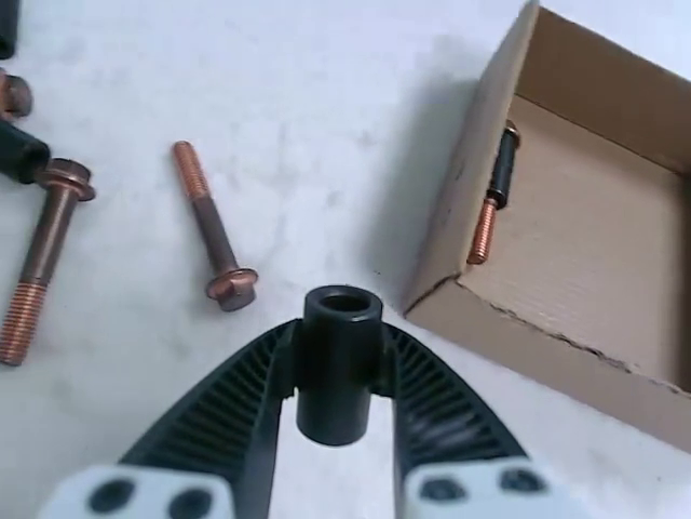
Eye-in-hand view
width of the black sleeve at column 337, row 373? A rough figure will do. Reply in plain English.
From the image, the width of the black sleeve at column 337, row 373 is estimated at 0.02 meters.
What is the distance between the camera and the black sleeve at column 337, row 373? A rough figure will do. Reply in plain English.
The black sleeve at column 337, row 373 is at a depth of 0.12 meters.
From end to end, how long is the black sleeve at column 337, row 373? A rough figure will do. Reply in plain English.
The estimated length of the black sleeve at column 337, row 373 is 0.04 meters.
